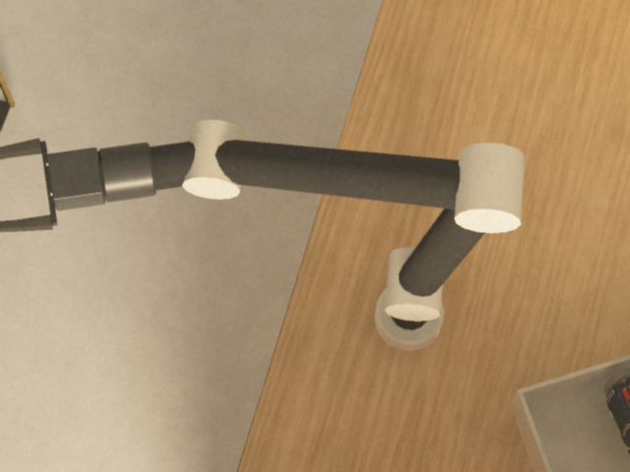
> Range to point 125,383?
a) 5.1 feet
b) 15.1 feet
c) 8.8 feet
d) 26.0 feet
c
> What is the distance between point 629,429 and point 273,130, measured point to point?
a) 1.0 feet
b) 2.4 feet
c) 1.5 feet
d) 3.8 feet
d
> Kindly provide the distance between point 334,299 and point 597,382.
a) 5.4 feet
b) 0.5 feet
c) 1.1 feet
d) 2.5 feet
c
> In this picture, how far from the camera is point 460,259?
a) 5.7 feet
b) 3.9 feet
a
